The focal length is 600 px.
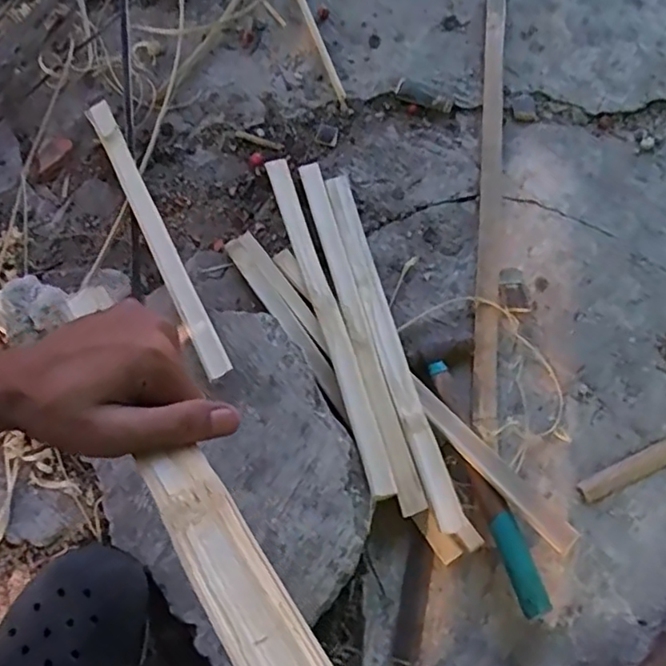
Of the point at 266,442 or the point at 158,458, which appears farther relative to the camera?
the point at 266,442

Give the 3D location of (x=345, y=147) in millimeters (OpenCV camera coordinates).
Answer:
(16, -237, 772)

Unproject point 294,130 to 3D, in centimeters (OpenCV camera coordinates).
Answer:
(-5.0, -26.4, 78.8)

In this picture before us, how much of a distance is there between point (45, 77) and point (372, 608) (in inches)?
30.00

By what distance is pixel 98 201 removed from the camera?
0.757 metres

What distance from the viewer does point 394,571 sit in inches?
23.78

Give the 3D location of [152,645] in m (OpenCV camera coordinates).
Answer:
(-0.179, 0.311, 0.600)

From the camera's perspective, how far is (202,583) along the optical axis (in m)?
0.274

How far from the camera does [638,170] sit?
75.1 cm

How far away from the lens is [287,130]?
0.790 metres

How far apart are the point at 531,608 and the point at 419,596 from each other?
10.4 cm

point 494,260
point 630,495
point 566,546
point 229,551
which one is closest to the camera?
point 229,551

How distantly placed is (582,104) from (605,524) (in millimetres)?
516

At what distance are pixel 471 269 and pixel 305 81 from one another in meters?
0.344

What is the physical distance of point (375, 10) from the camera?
0.844 metres

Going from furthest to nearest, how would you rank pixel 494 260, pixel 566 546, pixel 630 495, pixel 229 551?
pixel 494 260 → pixel 630 495 → pixel 566 546 → pixel 229 551

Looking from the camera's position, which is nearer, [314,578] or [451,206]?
[314,578]

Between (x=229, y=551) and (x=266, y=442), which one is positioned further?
(x=266, y=442)

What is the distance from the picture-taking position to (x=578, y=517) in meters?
0.617

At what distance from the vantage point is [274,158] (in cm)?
77.0

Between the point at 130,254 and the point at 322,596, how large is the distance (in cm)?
45.4

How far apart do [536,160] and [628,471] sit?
0.382 m

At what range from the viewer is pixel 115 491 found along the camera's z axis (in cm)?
61.6
